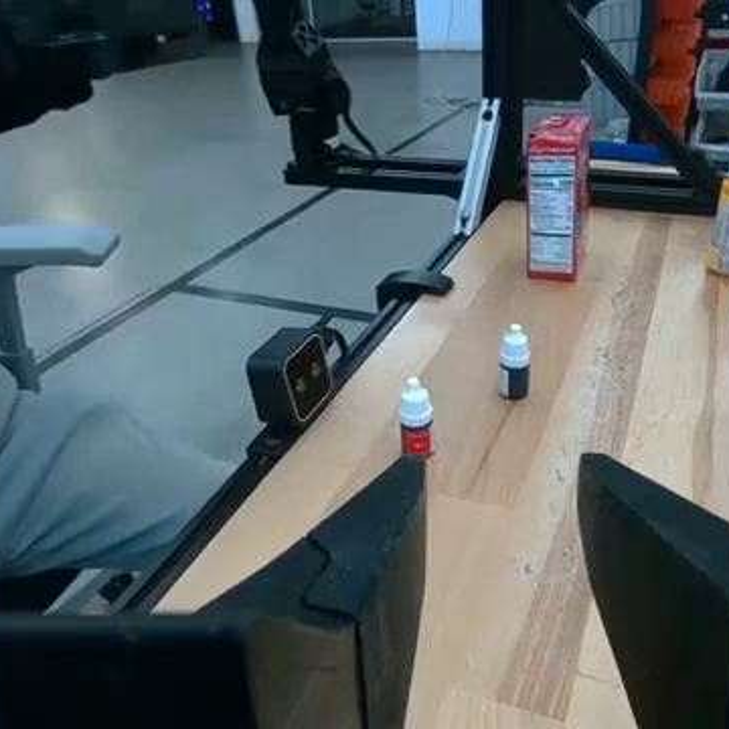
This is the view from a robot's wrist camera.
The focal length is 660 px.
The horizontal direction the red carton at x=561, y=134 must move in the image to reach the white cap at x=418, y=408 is left.
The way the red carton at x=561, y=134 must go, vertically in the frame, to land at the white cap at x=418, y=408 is down.
